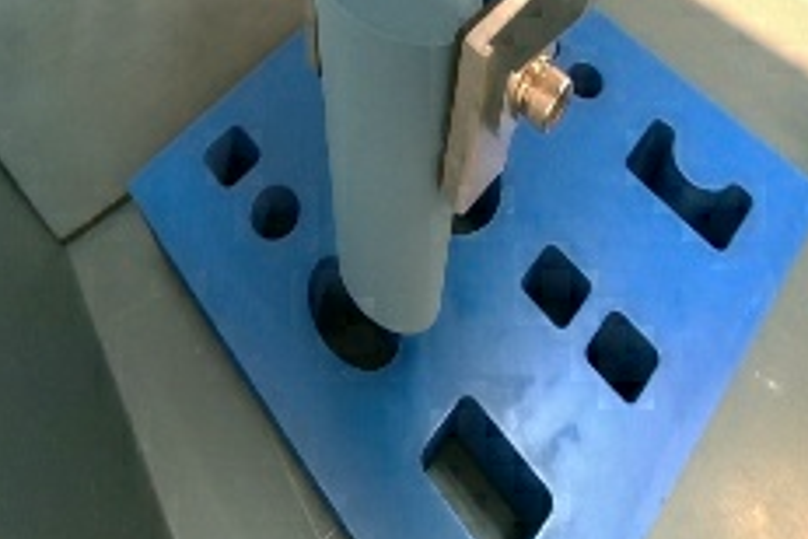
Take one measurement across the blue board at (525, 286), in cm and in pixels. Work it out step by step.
Real size ≈ 23.7 cm
Edges: (290, 443), (750, 137)
Apparent size = √((750 − 290)² + (443 − 137)²) = 552 px
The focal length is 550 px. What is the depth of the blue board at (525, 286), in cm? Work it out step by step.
Depth = focal length × real size ÷ apparent size = 550 × 23.7 ÷ 552 = 23.6 cm
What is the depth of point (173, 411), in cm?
26.3
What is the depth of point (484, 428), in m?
0.219
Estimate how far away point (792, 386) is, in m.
0.262
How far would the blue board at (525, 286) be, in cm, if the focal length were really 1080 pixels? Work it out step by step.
Depth = focal length × real size ÷ apparent size = 1080 × 23.7 ÷ 552 = 46.4 cm
